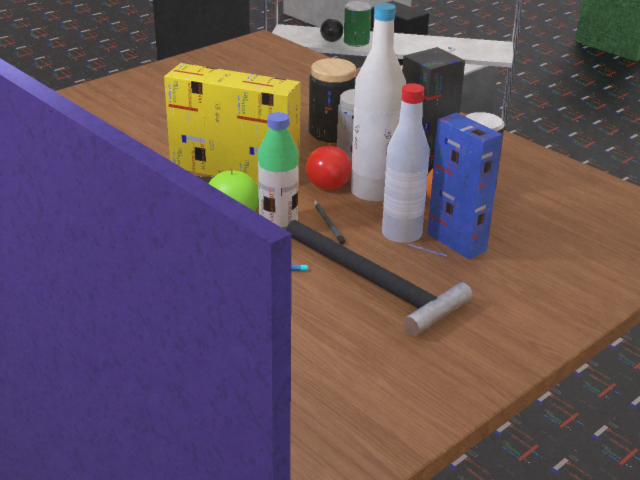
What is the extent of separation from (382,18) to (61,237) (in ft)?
2.034

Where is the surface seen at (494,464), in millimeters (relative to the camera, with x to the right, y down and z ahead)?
(410, 527, 2274)

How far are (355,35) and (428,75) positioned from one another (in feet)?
4.338

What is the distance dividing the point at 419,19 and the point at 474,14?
38.07 inches

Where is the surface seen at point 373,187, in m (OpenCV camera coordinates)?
(0.083, -0.082, 1.506)

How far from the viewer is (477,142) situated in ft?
4.239

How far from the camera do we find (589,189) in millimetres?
1565

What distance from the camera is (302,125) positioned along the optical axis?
174.4 cm

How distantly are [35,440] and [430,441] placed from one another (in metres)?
0.548

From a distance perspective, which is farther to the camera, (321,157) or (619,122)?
(619,122)

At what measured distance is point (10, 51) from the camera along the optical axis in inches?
172.51

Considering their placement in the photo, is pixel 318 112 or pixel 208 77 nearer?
pixel 208 77

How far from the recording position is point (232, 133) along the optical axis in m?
1.522

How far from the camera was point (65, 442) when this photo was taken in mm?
1201

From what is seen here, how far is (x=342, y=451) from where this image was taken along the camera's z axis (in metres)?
1.057

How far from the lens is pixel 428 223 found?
56.21 inches

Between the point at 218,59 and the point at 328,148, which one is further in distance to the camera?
the point at 218,59
